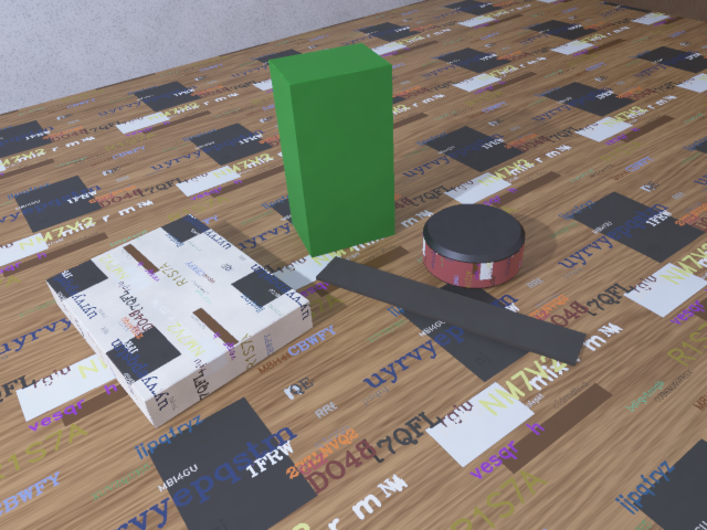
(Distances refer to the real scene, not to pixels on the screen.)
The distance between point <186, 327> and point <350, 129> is 200 millimeters.
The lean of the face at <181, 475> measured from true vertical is 90°.
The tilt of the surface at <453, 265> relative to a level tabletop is 89°.
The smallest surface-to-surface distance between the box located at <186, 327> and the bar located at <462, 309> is 40 millimeters.
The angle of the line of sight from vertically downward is 52°.
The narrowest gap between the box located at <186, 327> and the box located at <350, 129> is 56 millimeters.
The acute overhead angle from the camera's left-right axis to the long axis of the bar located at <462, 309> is 30°.
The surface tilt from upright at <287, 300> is 90°.
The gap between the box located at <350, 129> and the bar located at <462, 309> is 10 millimeters.
